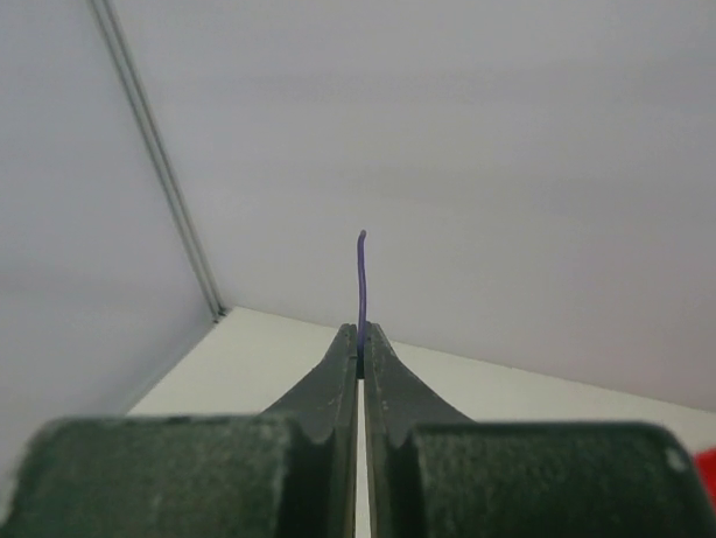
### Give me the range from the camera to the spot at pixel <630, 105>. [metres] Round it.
About 0.57 m.

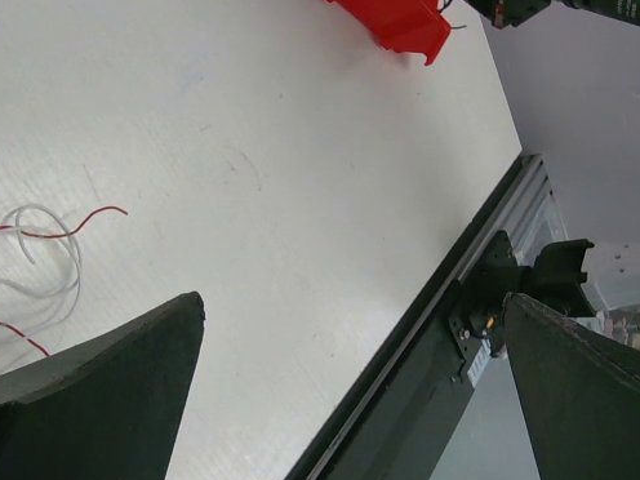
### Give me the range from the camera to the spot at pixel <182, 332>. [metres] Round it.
About 0.13 m.

